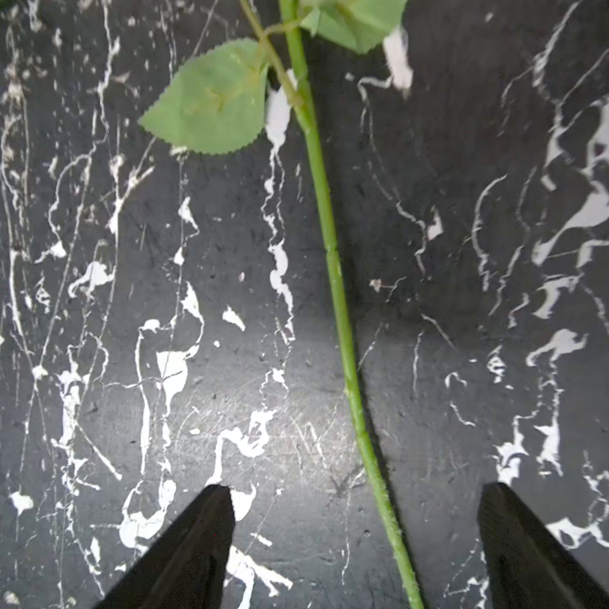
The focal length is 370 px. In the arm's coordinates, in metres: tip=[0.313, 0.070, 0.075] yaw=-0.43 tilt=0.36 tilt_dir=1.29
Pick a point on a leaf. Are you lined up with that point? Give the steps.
Leaf: at (208, 115)
Where the gripper would land: (378, 405)
Gap right in the picture: about -0.065 m
Gap up in the picture: about 0.106 m
Picture right, in the arm's axes = (cos(yaw), sin(yaw)) = (cos(-0.43), sin(-0.43)) = (0.909, -0.417)
Picture up, in the arm's axes = (-sin(yaw), cos(yaw)) = (0.417, 0.909)
Move = gap right * picture right + gap up * picture up = -0.065 * (0.909, -0.417) + 0.106 * (0.417, 0.909) = (-0.015, 0.123) m
New position = tip + move = (0.313, 0.070) + (-0.015, 0.123) = (0.298, 0.193) m
Length of the move = sqrt((-0.015)^2 + 0.123^2) = 0.124 m
Lined up (within 0.02 m)? 0.124 >= 0.02, so no
